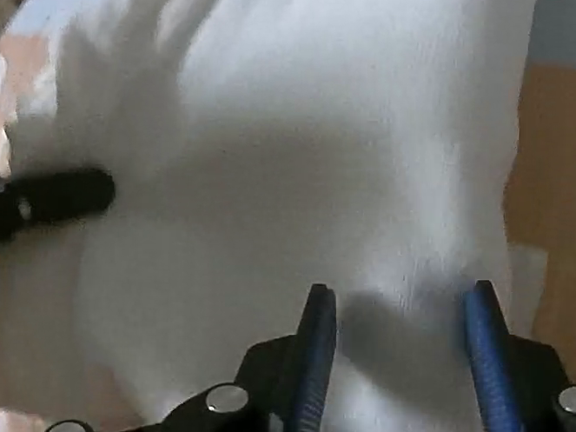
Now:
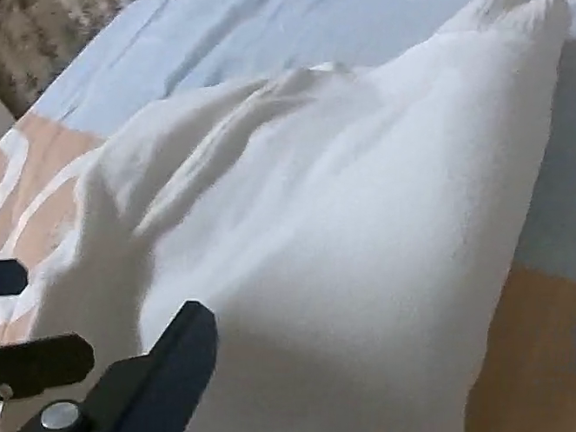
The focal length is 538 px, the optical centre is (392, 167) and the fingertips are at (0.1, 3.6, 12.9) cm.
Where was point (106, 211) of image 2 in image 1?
[88, 60]
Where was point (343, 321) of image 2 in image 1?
[353, 113]
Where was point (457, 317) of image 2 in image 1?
[478, 99]
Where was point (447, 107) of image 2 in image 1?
out of view
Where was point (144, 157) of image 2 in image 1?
[123, 5]
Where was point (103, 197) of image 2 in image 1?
[83, 47]
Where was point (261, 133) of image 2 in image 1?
out of view
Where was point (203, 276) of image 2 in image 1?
[196, 96]
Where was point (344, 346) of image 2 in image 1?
[357, 135]
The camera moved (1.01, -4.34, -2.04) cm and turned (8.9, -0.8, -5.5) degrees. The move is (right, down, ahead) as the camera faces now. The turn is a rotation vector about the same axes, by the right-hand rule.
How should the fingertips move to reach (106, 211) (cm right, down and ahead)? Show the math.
In image 1: (88, 60)
Lens distortion: too large to triangulate
Estimated depth ≈ 21.8 cm
Right of the camera ≈ -12.9 cm
Down from the camera ≈ 2.0 cm
Offset = (right, down, depth) - fingertips = (-12.9, 2.0, 21.8) - (0.1, 3.6, 12.9) = (-13.0, -1.6, 8.9) cm
Would closing now pinch that exact spot? no
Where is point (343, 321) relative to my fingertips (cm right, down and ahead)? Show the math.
In image 1: (353, 113)
Lens distortion: small
Corrected for the turn = (353, 113) rotated by (-8.9, 0.8, 5.5) degrees = (362, 194)
Disparity in y = 194 - 321 = -127 px
Pixels from centre = 194 - 167 = 27 px
Depth = (focal length × move down - pixels from centre × move ahead) / disparity = (538 × (-4.34) - 27 × (-2.04)) / (-127) = (-2334.92 - (-55.08)) / (-127) = -2279.84 / (-127) = 18.0 cm
Right of the camera ≈ -1.7 cm
Down from the camera ≈ 5.3 cm
Offset = (right, down, depth) - fingertips = (-1.7, 5.3, 18.0) - (0.1, 3.6, 12.9) = (-1.8, 1.7, 5.1) cm
Would closing now pinch that exact spot? no
